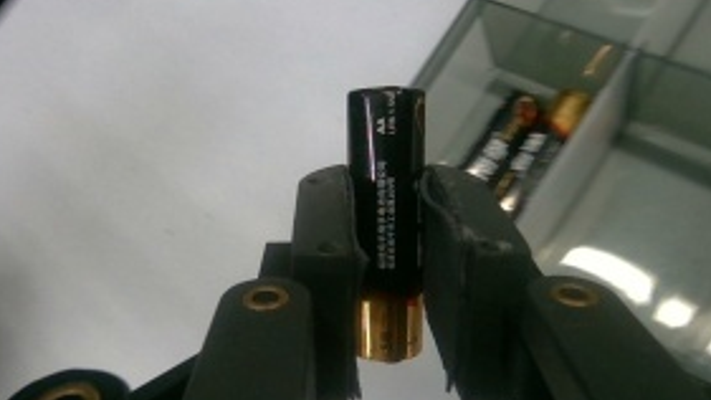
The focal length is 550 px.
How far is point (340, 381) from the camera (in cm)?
7.5
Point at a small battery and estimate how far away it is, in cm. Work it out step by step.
Location: (385, 110)
Edges: (385, 87), (385, 360)
Apparent span = 360 - 87 = 273 px
Real span ~ 4.6 cm
Depth = focal length * real span / apparent span = 550 * 4.6 / 273 = 9.3 cm
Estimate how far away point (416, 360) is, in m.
0.180
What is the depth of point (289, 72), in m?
0.240
